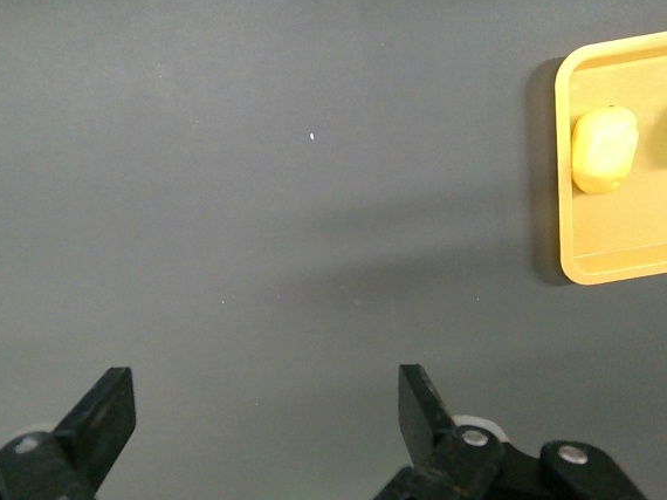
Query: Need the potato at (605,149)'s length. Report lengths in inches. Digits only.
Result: 3.5
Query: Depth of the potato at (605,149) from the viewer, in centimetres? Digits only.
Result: 45.9
